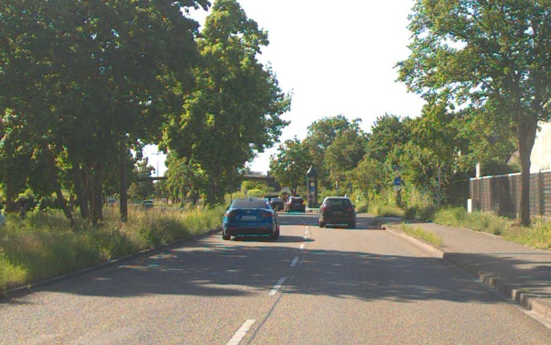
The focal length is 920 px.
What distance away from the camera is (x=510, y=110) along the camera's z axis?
2859 cm

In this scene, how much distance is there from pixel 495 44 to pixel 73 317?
869 inches

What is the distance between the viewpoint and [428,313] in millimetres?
12058

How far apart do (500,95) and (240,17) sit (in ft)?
101

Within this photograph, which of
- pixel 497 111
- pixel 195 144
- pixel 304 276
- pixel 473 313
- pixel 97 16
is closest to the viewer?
pixel 473 313

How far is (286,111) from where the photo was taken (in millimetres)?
73479

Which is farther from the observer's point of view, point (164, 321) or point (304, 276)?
point (304, 276)

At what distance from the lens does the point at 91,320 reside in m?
11.7

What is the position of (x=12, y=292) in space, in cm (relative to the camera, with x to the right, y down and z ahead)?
(-392, 172, 1446)

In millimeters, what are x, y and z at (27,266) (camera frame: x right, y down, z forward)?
(-4090, 1488, 15941)

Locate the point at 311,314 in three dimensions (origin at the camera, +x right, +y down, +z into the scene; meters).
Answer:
(0.48, 1.78, 12.12)

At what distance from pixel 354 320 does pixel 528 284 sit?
4301 millimetres

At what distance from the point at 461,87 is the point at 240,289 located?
15412 mm

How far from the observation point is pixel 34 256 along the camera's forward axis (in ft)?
58.9

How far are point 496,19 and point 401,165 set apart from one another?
4010cm

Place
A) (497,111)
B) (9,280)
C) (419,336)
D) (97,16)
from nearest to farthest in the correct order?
(419,336)
(9,280)
(97,16)
(497,111)

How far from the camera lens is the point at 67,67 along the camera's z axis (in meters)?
23.9

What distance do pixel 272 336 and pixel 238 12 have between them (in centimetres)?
5226

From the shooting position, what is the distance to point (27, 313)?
41.4 feet

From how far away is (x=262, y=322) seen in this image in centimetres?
1120

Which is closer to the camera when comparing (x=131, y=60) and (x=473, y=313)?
(x=473, y=313)

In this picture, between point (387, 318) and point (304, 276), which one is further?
point (304, 276)

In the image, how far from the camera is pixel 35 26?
24.2 m
